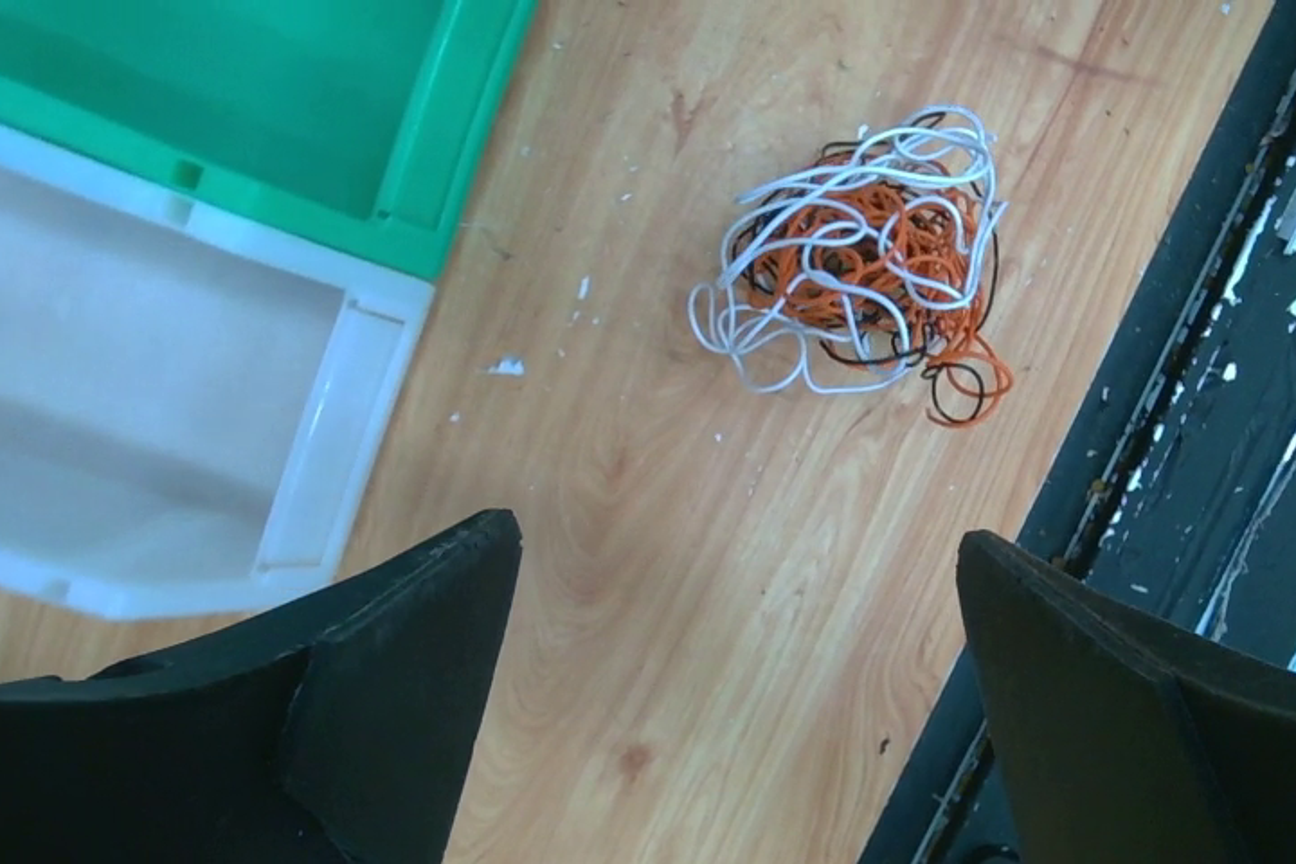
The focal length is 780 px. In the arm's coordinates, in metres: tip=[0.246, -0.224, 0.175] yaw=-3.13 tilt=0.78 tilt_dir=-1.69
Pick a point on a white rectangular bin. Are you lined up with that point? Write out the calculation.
White rectangular bin: at (188, 346)
Where the gripper would land if lowered vertically: (687, 444)
Error right in the picture ≈ -0.184 m
Error up in the picture ≈ 0.035 m
Picture right, in the arm's axes = (cos(yaw), sin(yaw)) = (cos(-3.13), sin(-3.13)) = (-1.000, -0.012)
Picture up, in the arm's axes = (-sin(yaw), cos(yaw)) = (0.012, -1.000)
Move = error right × picture right + error up × picture up = -0.184 × (-1.000, -0.012) + 0.035 × (0.012, -1.000) = (0.184, -0.033) m
New position = tip + move = (0.246, -0.224) + (0.184, -0.033) = (0.430, -0.257) m
Distance to move = √(0.184² + (-0.033)²) = 0.187 m
Lined up (within 0.02 m)? 0.187 ≥ 0.02, so no
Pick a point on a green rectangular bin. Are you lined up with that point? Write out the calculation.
Green rectangular bin: at (303, 108)
Where the gripper would land if lowered vertically: (687, 444)
Error right in the picture ≈ -0.140 m
Error up in the picture ≈ 0.121 m
Picture right, in the arm's axes = (cos(yaw), sin(yaw)) = (cos(-3.13), sin(-3.13)) = (-1.000, -0.012)
Picture up, in the arm's axes = (-sin(yaw), cos(yaw)) = (0.012, -1.000)
Move = error right × picture right + error up × picture up = -0.140 × (-1.000, -0.012) + 0.121 × (0.012, -1.000) = (0.141, -0.119) m
New position = tip + move = (0.246, -0.224) + (0.141, -0.119) = (0.387, -0.343) m
Distance to move = √(0.141² + (-0.119)²) = 0.185 m
Lined up (within 0.02 m)? 0.185 ≥ 0.02, so no
